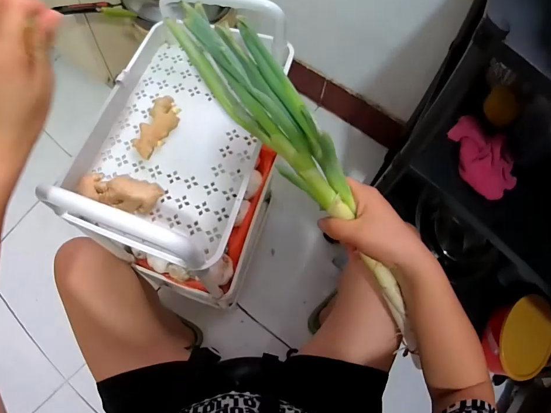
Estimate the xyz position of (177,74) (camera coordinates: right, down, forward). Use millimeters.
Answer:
(-144, -201, 509)

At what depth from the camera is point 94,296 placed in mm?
482

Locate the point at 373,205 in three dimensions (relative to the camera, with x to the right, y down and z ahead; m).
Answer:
(0.110, 0.000, 0.391)

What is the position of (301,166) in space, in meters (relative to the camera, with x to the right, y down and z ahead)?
(0.028, -0.043, 0.386)

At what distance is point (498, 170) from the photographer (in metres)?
0.56

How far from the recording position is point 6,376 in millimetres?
779

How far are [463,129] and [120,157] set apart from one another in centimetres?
56.8

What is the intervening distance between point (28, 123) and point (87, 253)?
0.36 m

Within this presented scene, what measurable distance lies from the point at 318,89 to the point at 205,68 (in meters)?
0.84

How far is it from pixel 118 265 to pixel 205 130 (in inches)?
10.47

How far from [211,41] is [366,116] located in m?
0.88

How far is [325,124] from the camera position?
1.16 meters

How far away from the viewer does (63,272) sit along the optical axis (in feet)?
1.67

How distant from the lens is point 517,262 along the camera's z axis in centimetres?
56.0

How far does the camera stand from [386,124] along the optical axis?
1.11 m

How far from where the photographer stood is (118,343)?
0.47m

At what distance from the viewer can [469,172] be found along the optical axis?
54.1cm
